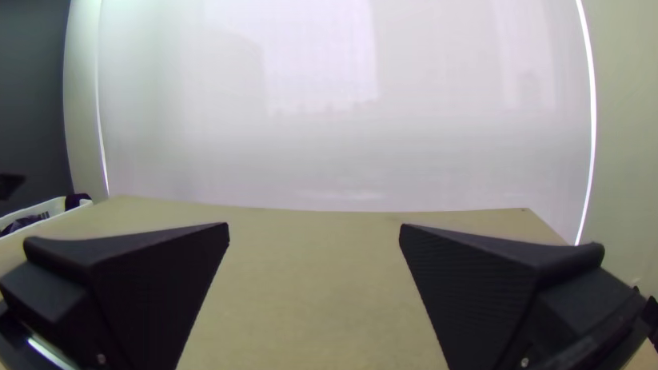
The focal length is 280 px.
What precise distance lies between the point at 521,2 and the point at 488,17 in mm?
127

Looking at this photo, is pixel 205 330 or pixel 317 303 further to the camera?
pixel 317 303

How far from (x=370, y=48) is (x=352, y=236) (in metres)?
0.44

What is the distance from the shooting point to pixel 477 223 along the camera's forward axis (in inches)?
18.09

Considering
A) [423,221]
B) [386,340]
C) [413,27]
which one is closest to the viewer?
[386,340]

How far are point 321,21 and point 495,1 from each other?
464 millimetres

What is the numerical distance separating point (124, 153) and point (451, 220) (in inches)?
45.97

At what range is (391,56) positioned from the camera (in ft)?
1.94

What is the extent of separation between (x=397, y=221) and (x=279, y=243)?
8.86 inches

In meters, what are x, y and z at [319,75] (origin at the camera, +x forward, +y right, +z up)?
(0.646, -0.022, 0.272)

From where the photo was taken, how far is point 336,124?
0.67 meters

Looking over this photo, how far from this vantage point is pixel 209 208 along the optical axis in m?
0.65

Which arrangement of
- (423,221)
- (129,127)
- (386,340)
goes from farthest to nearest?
(129,127) → (423,221) → (386,340)

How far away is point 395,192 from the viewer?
0.68m

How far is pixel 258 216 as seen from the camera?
58.0 centimetres

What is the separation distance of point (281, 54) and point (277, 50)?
0.02 m

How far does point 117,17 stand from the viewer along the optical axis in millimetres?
749

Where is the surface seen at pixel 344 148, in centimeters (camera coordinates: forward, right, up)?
(68.0, 4.0, 9.1)

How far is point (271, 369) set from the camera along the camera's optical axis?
20.4 cm

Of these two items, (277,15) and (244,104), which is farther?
(244,104)

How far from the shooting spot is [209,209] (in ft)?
2.07

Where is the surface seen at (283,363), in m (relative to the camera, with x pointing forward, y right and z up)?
(0.213, -0.039, -0.166)

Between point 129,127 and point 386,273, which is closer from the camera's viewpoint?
point 386,273
